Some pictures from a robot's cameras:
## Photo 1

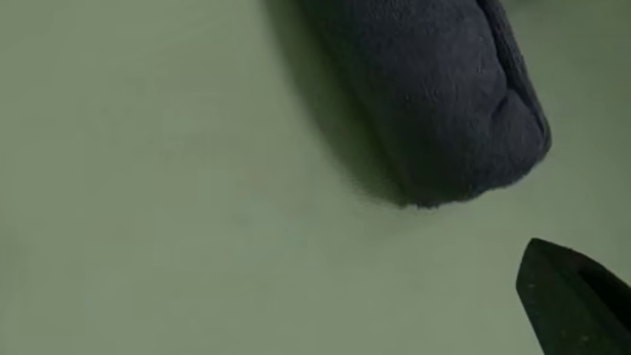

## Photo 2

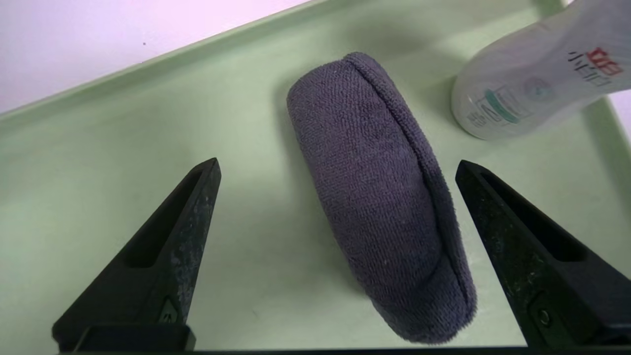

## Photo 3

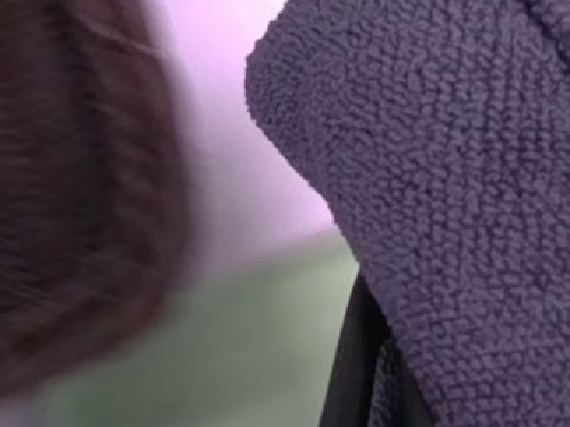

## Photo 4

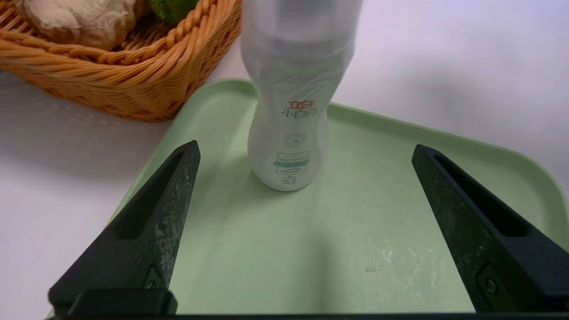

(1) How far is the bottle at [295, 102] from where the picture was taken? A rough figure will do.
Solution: 11 centimetres
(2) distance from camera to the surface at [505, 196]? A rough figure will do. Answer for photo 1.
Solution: 34 centimetres
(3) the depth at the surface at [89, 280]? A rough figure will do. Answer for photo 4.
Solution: 6 centimetres
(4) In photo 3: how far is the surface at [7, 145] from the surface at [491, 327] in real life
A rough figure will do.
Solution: 26 centimetres
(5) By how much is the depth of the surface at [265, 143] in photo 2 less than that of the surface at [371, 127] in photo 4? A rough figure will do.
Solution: 5 centimetres
